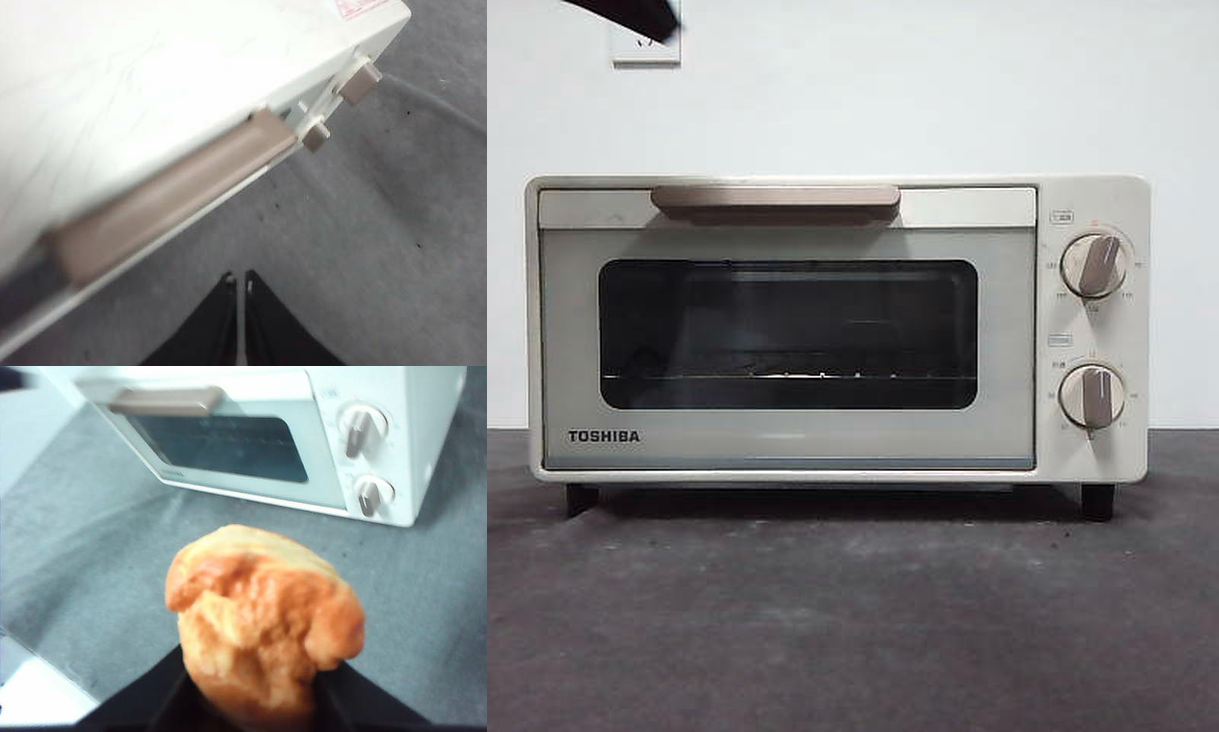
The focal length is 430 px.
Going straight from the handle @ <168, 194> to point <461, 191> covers 44.3cm.
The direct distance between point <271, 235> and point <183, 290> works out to 10.1cm.
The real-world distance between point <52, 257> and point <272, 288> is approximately 25.1cm.
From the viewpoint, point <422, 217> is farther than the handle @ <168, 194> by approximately 29.2cm.
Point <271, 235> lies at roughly 42.0cm from the camera.
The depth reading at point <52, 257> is 17.8cm.
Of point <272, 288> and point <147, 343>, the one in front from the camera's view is point <147, 343>.
